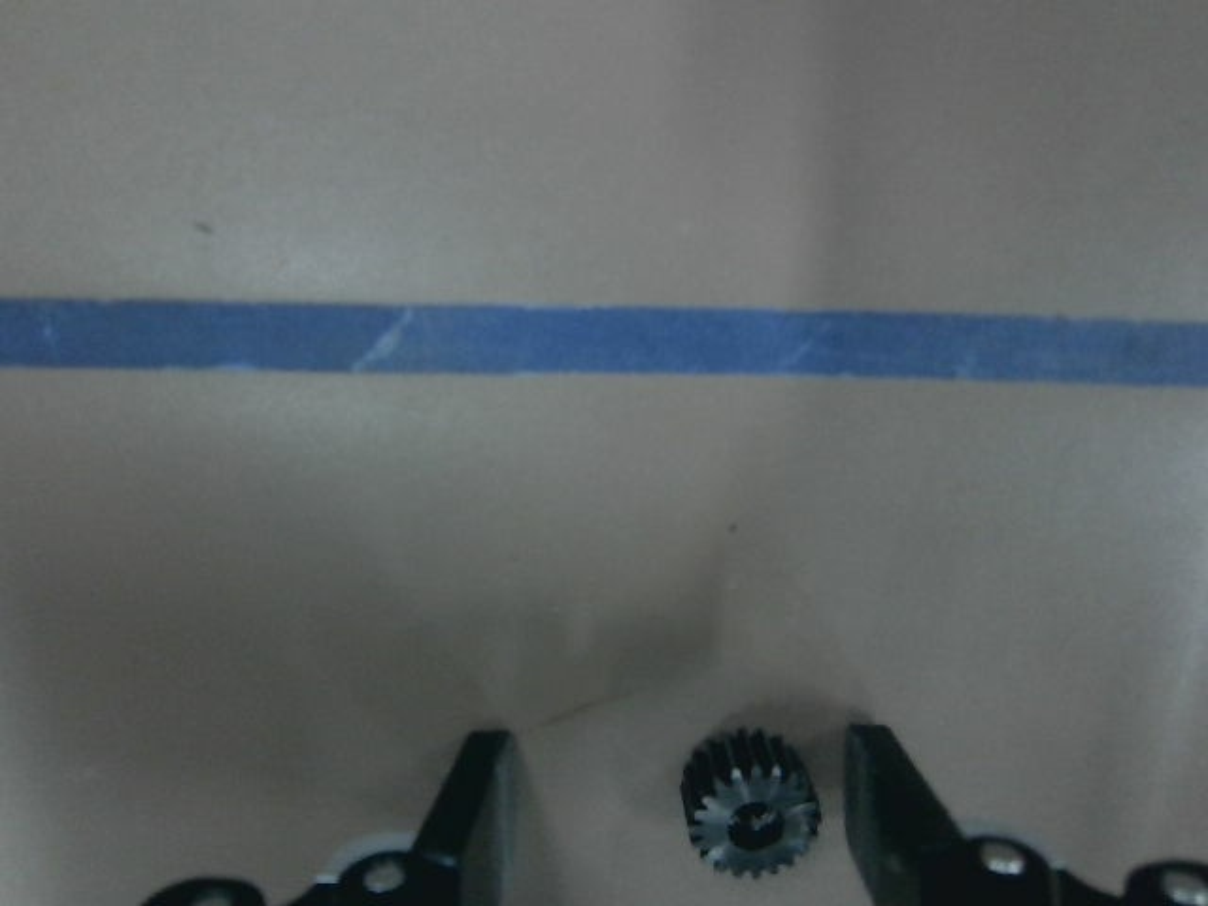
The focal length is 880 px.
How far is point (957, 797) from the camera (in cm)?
15.4
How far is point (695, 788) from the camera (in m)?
0.144
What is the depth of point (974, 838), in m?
0.115
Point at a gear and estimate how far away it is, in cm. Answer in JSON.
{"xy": [752, 810], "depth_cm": 14.5}
